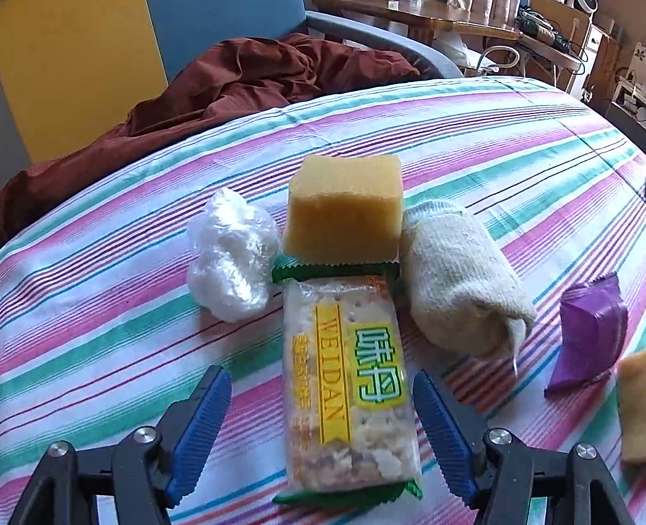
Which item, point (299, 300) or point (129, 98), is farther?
point (129, 98)

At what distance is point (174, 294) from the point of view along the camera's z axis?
0.527 feet

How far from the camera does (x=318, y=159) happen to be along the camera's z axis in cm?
17.0

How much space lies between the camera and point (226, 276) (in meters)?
0.14

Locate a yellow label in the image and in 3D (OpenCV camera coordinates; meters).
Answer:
(349,384), at (0.010, 0.046, 0.116)

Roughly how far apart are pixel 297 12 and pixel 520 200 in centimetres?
75.5

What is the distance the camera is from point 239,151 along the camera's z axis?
0.24 meters

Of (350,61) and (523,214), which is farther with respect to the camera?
(350,61)

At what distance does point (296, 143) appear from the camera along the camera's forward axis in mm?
243

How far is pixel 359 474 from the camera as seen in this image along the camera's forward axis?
0.313 ft

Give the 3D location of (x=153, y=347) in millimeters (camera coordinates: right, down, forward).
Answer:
(-86, 42, 142)

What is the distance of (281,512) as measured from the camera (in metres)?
0.10

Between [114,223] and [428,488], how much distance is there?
247 millimetres

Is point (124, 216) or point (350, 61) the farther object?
point (350, 61)

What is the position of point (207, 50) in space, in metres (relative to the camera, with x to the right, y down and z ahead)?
(-0.161, -0.304, 0.362)

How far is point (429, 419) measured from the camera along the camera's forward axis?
3.63 inches

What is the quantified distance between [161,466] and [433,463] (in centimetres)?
10.7

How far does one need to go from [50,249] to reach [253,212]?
17.4 cm
